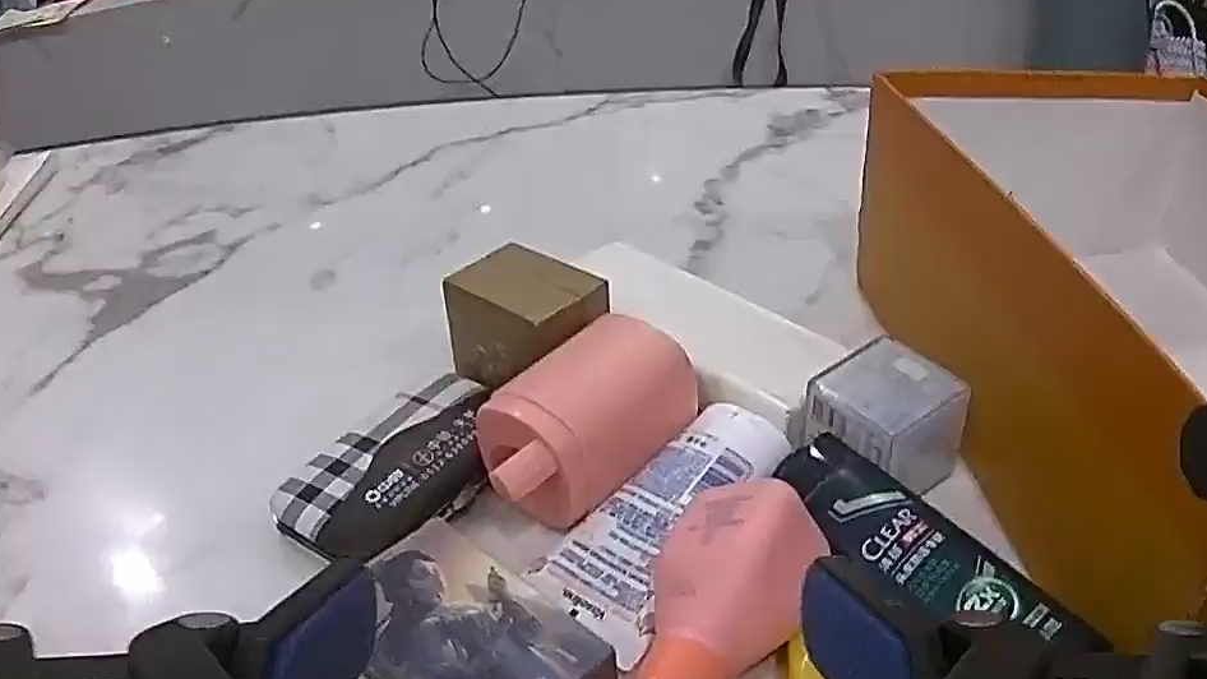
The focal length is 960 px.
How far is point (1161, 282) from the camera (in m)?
0.475
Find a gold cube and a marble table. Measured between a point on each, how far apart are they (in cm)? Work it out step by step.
Gold cube: at (527, 309), depth ≈ 38.0 cm
Marble table: at (227, 264), depth ≈ 54.9 cm
Difference in the image plane ≈ 19.7 cm
Depth difference = 54.9 - 38.0 = 16.9 cm
Distance = √(difference in the image plane² + depth difference²) = √(19.7² + 16.9²) = 26.0 cm
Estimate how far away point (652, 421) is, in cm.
35.8
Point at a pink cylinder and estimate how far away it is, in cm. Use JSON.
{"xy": [591, 417], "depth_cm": 34.0}
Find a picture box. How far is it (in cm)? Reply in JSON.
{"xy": [489, 647], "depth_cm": 28.5}
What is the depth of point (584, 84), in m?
1.880
